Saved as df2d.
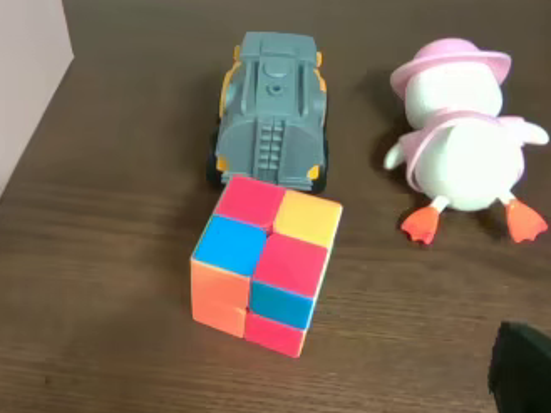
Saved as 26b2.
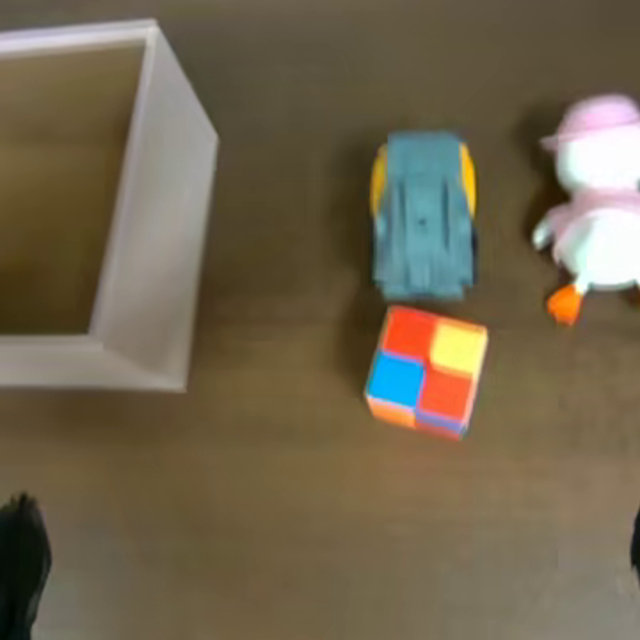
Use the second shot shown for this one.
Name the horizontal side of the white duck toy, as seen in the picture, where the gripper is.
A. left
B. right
A.

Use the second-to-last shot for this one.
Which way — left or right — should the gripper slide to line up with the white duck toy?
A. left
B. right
B.

